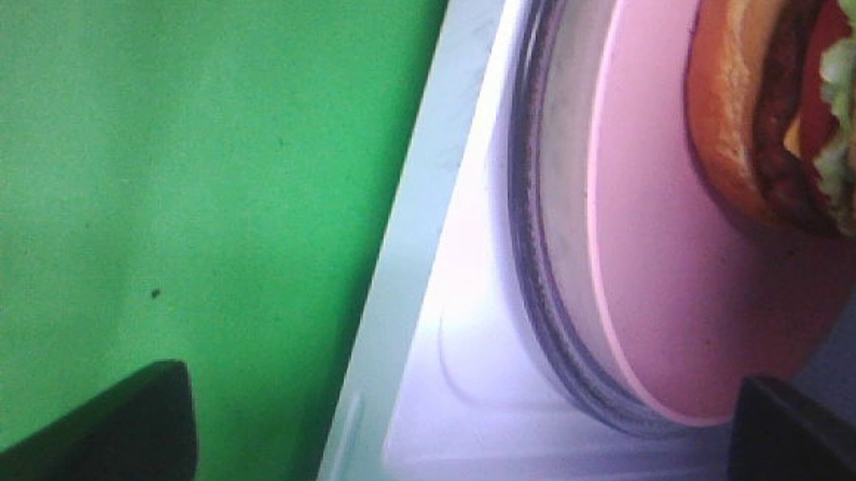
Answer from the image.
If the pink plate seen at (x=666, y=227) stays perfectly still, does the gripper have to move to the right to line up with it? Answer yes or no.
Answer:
Yes
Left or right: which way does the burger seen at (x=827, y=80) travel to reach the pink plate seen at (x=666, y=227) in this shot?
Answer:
Left
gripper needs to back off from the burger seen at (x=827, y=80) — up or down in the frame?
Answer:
Down
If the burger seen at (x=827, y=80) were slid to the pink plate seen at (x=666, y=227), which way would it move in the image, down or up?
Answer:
Down
